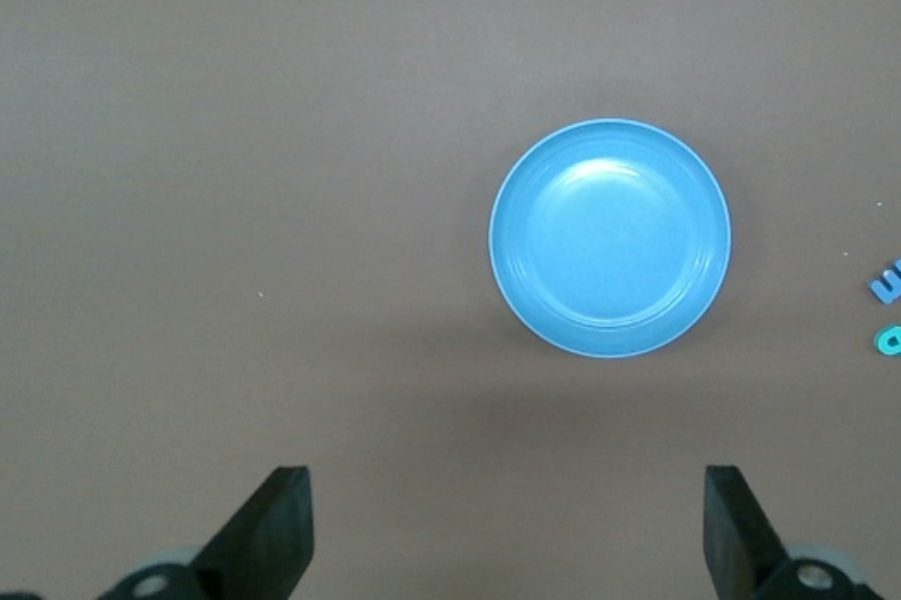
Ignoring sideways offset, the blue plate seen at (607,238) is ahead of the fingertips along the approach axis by 40.2 centimetres.
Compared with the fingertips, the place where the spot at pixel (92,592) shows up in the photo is lower.
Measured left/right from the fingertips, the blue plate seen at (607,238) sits 5.6 centimetres right.
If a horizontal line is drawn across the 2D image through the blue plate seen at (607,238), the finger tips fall below it.
